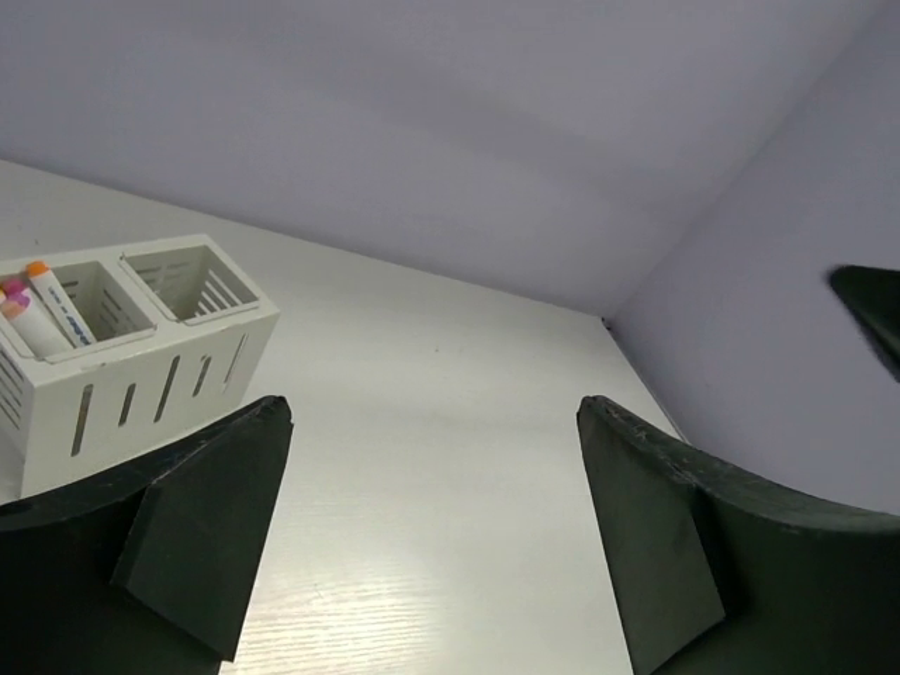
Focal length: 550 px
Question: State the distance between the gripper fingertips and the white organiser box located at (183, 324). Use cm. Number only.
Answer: 31.4

